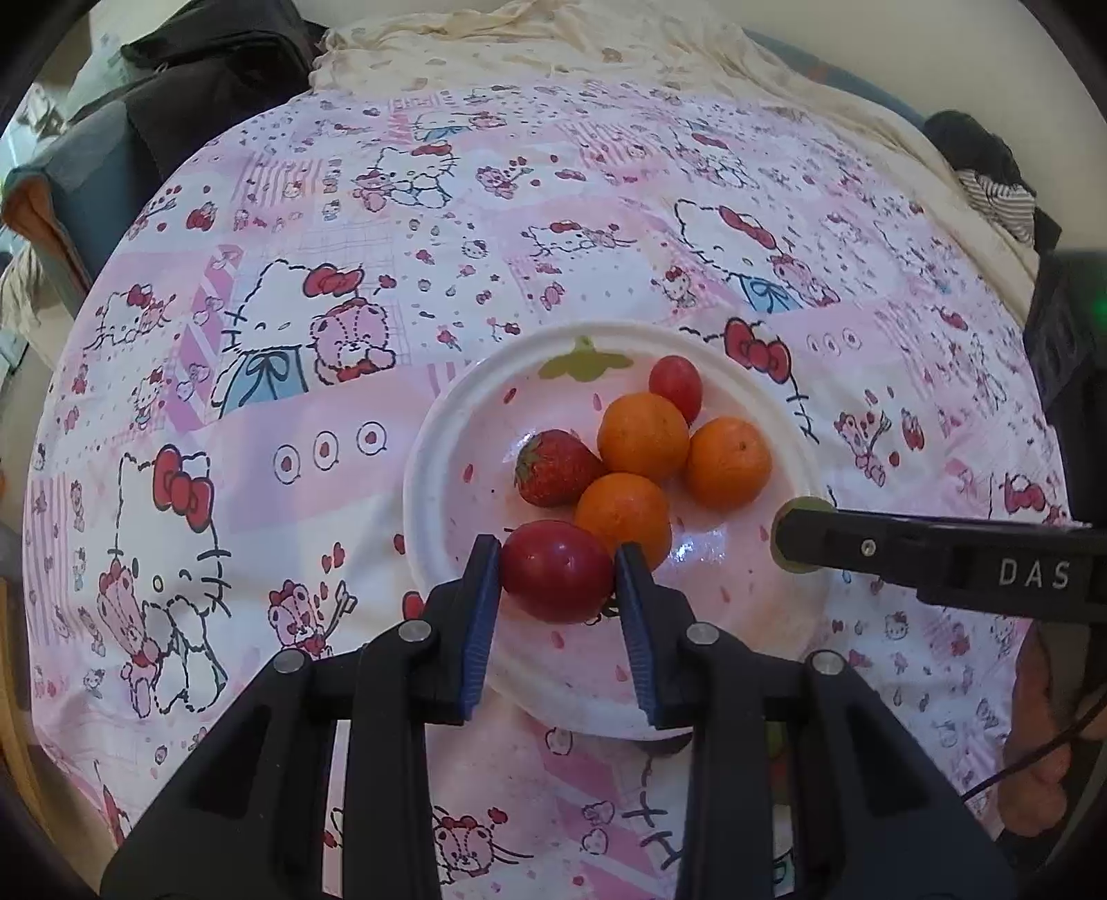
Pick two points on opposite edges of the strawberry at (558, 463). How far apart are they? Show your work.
True span ≈ 3.4 cm
Edges: (523, 499), (581, 441)
Span in pixels = √((581 − 523)² + (499 − 441)²) = 82 px
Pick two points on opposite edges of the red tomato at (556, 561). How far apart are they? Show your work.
True span ≈ 2.9 cm
Edges: (556, 520), (556, 623)
Span in pixels = 623 − 520 = 103 px
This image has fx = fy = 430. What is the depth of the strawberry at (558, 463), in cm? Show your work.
Depth = focal length × true span / span in pixels = 430 × 3.4 / 82 = 17.8 cm
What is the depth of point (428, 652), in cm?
7.3
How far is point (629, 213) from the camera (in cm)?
29.9
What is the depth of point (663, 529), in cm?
16.2
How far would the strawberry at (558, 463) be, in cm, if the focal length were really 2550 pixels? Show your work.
Depth = focal length × true span / span in pixels = 2550 × 3.4 / 82 = 105.7 cm
